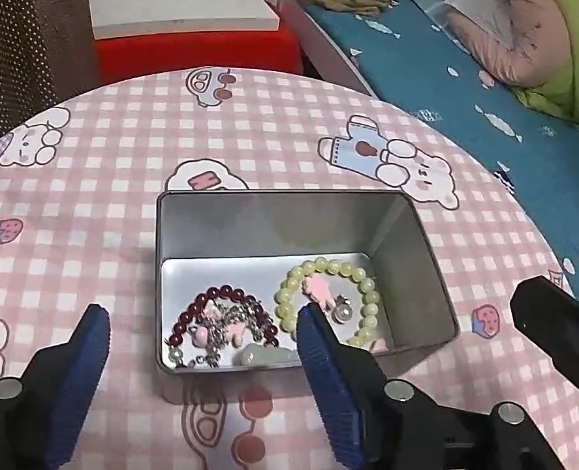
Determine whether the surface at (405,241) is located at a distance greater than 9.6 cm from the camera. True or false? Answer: True.
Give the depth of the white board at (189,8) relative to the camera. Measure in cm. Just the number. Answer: 115.4
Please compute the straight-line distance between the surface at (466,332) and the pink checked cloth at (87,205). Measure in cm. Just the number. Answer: 28.9
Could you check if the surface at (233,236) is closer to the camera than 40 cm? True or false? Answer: True.
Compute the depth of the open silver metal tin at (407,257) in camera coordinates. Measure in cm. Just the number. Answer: 23.6
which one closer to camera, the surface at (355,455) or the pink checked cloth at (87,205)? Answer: surface at (355,455)
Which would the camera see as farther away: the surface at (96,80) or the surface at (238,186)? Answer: surface at (96,80)
